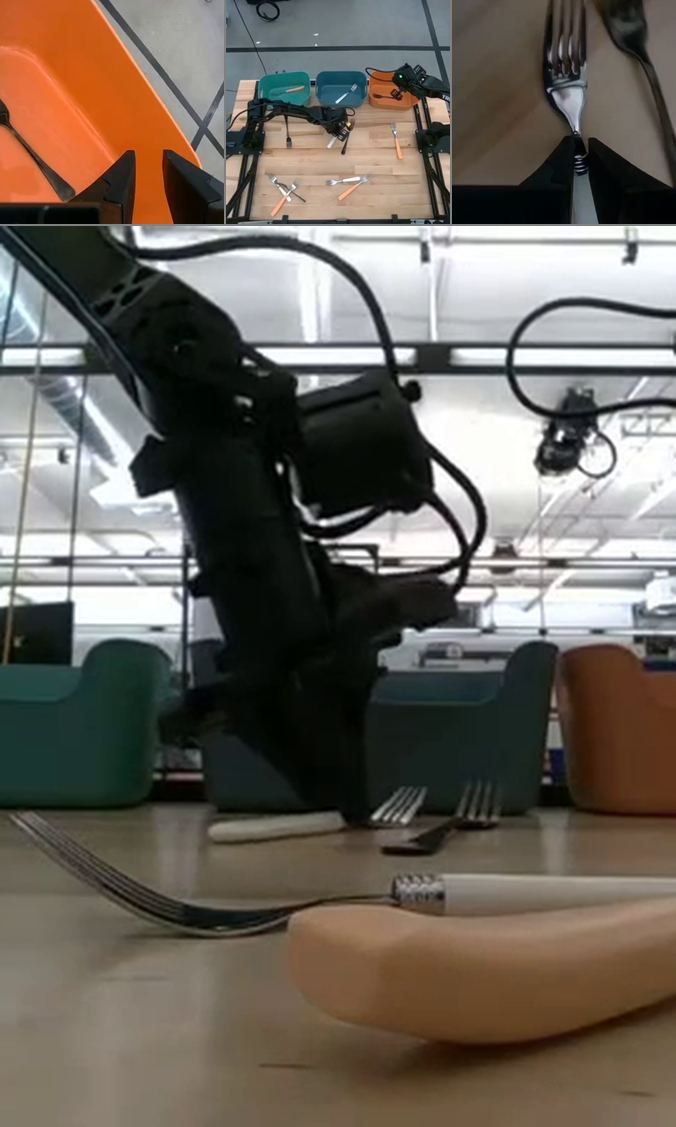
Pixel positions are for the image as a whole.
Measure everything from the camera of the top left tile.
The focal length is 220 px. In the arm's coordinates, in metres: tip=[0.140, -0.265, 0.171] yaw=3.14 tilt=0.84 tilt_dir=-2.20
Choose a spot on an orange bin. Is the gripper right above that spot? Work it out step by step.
Orange bin: at (118, 79)
Where the gripper would land: (56, 173)
Offset right in the picture ≈ 0.026 m
Offset up in the picture ≈ 0.087 m
Picture right, in the arm's axes = (cos(yaw), sin(yaw)) = (cos(3.14), sin(3.14)) = (-1.000, 0.002)
Picture up, in the arm's axes = (-sin(yaw), cos(yaw)) = (-0.002, -1.000)
Move = offset right * picture right + offset up * picture up = 0.026 * (-1.000, 0.002) + 0.087 * (-0.002, -1.000) = (-0.026, -0.087) m
Goal = tip + move = (0.140, -0.265) + (-0.026, -0.087) = (0.114, -0.352) m
Length of the move = sqrt((-0.026)^2 + (-0.087)^2) = 0.091 m
Lined up (within 0.02 m)? 0.091 >= 0.02, so no
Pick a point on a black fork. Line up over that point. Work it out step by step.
Black fork: at (12, 133)
Where the gripper would land: (56, 173)
Offset right in the picture ≈ -0.053 m
Offset up in the picture ≈ 0.041 m
Picture right, in the arm's axes = (cos(yaw), sin(yaw)) = (cos(3.14), sin(3.14)) = (-1.000, 0.002)
Picture up, in the arm's axes = (-sin(yaw), cos(yaw)) = (-0.002, -1.000)
Move = offset right * picture right + offset up * picture up = -0.053 * (-1.000, 0.002) + 0.041 * (-0.002, -1.000) = (0.053, -0.041) m
Goal = tip + move = (0.140, -0.265) + (0.053, -0.041) = (0.193, -0.306) m
Length of the move = sqrt(0.053^2 + (-0.041)^2) = 0.067 m
Lined up to begin with (within 0.02 m)? 0.067 >= 0.02, so no
